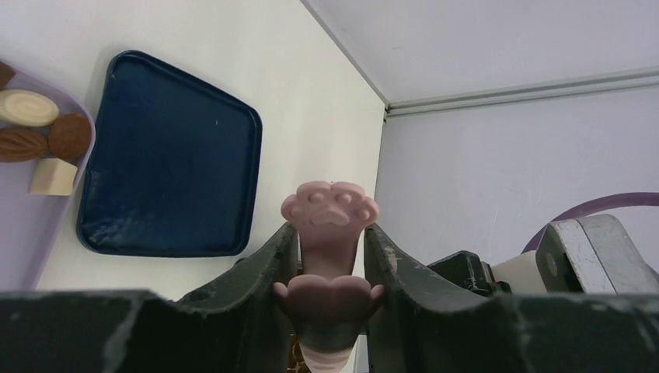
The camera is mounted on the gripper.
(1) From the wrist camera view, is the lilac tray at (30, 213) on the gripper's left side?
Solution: yes
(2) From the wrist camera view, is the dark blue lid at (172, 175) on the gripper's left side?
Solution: yes
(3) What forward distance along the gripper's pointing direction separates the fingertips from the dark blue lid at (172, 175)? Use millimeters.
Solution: Roughly 147mm.
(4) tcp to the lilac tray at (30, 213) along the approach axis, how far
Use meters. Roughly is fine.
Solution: Estimated 0.06m.
